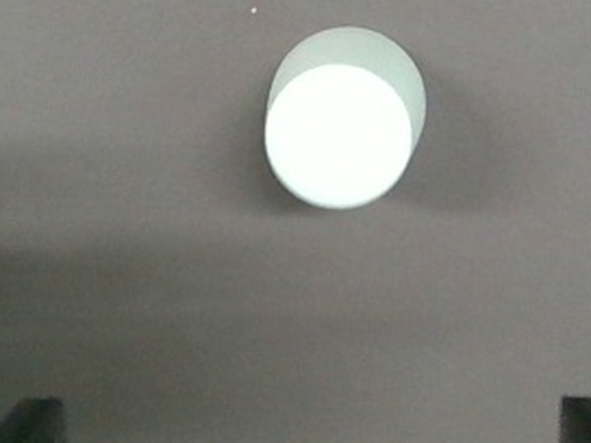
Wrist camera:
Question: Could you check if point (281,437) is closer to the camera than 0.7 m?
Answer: yes

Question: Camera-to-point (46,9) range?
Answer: about 0.404 m

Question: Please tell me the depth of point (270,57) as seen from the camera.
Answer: about 0.401 m

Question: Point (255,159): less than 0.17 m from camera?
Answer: no

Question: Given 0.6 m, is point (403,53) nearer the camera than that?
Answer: yes

